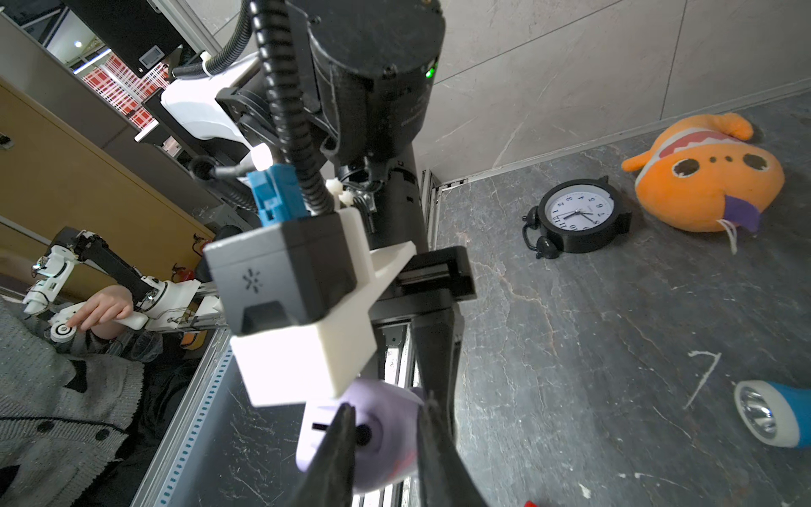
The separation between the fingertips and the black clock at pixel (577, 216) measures 439 mm.
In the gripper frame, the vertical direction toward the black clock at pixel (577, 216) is down.
